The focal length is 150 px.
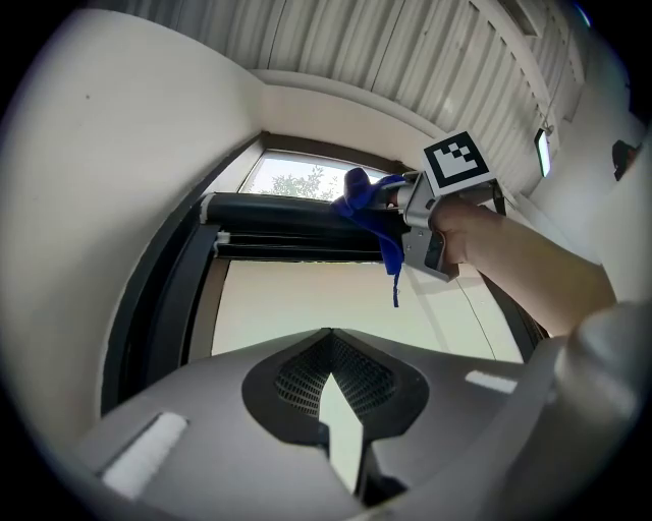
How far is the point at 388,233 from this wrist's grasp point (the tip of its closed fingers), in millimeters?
149

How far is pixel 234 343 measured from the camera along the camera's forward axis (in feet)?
0.58

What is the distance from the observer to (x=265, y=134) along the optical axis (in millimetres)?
712

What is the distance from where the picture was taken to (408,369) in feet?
0.18

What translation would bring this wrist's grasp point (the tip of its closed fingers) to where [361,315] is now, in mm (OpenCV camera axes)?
(48, 48, 144)

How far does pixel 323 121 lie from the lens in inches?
29.58

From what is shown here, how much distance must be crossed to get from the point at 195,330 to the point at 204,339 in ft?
0.09

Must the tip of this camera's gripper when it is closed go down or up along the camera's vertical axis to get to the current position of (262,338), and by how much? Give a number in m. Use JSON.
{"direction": "down", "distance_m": 0.062}

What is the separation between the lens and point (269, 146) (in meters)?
0.76

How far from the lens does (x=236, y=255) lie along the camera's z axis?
0.20 metres

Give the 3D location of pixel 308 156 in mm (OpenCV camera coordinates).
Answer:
(-128, -626, 846)

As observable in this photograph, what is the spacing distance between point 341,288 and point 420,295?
0.622 feet

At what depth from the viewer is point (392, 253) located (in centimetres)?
20.0

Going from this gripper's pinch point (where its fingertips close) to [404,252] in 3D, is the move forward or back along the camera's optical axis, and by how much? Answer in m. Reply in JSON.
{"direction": "forward", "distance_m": 0.067}

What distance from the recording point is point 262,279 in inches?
10.00

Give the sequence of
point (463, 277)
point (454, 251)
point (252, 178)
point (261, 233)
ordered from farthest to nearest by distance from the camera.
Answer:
point (252, 178) → point (463, 277) → point (261, 233) → point (454, 251)

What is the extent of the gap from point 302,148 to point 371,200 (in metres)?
0.89

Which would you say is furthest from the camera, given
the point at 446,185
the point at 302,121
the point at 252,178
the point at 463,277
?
the point at 302,121

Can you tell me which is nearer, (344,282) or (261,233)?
(261,233)

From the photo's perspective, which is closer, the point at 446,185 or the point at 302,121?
the point at 446,185

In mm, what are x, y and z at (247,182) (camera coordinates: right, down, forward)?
(-292, -268, 481)

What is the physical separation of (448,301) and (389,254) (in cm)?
28.1

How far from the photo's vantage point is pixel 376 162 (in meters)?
0.97

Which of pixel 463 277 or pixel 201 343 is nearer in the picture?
pixel 201 343

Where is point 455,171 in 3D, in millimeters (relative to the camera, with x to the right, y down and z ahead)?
(119, -81, 109)

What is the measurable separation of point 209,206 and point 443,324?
19.35 inches

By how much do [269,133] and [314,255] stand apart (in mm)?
963
